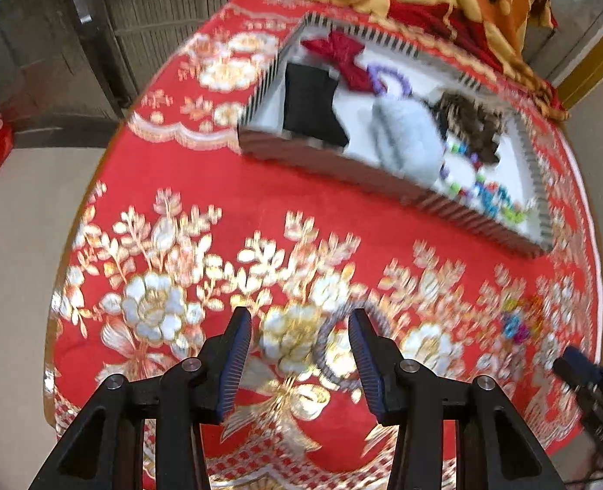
> From where the camera sits, does the spot at (260,241) lie nearer than the spot at (227,92)?
Options: No | Yes
Yes
> I'd like to know which is nearer the camera: the spot at (349,45) or the spot at (396,258).
Options: the spot at (349,45) | the spot at (396,258)
the spot at (396,258)
> Give the depth of the spot at (304,411) relative to the camera.
Options: 156 mm | 78 mm | 110 mm
156 mm
> The spot at (449,139) is it farther from camera than the spot at (159,79)?
Options: Yes | No
Yes
> How far is the spot at (159,79) from the spot at (227,92)?
Options: 77 mm | 46 mm
77 mm
> The spot at (449,139) to the spot at (396,258), how far?
Options: 263 mm | 162 mm
162 mm
> Can you measure the spot at (349,45) to the spot at (260,241)?
Options: 384 mm | 582 mm | 168 mm | 254 mm
254 mm
